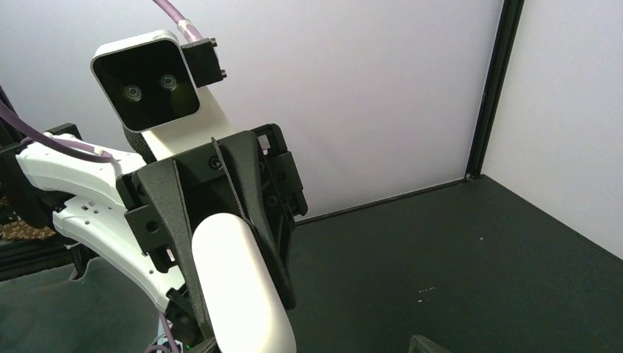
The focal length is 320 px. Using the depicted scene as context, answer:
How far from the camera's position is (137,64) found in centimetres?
15.1

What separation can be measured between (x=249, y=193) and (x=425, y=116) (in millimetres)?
730

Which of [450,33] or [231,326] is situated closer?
[231,326]

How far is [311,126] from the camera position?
704 mm

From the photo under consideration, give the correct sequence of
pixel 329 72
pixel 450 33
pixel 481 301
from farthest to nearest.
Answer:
pixel 450 33
pixel 329 72
pixel 481 301

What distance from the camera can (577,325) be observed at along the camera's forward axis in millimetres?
495

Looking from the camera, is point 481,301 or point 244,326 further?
point 481,301

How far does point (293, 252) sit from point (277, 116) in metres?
0.286

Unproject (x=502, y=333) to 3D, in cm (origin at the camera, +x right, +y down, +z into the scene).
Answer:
(30.3, 24.3, 49.1)

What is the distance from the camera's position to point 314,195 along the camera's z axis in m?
0.795

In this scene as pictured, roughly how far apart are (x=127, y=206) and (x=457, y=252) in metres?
0.629

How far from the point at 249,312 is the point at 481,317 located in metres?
0.547

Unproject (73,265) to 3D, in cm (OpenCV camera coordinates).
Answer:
(-49.7, 18.7, 66.7)

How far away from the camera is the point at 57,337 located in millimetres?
527

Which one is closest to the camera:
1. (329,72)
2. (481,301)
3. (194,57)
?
(194,57)

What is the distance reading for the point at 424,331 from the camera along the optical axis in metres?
0.502

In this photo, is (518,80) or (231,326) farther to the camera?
(518,80)

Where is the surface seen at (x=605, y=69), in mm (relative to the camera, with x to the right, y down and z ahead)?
(543, -197, 575)

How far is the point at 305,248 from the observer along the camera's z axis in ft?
2.222

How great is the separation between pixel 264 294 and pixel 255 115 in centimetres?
57.5

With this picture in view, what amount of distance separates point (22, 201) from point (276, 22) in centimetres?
47.1

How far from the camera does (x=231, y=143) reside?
17.0cm

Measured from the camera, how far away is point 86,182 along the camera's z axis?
1.121ft
